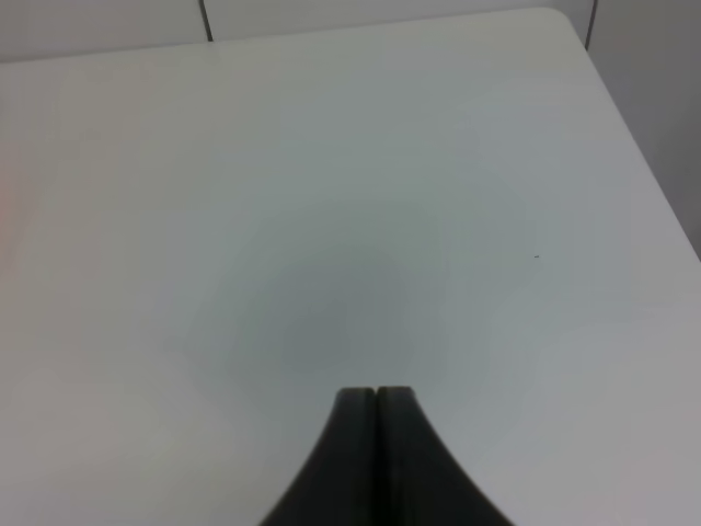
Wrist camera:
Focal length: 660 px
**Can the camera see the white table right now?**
Yes.

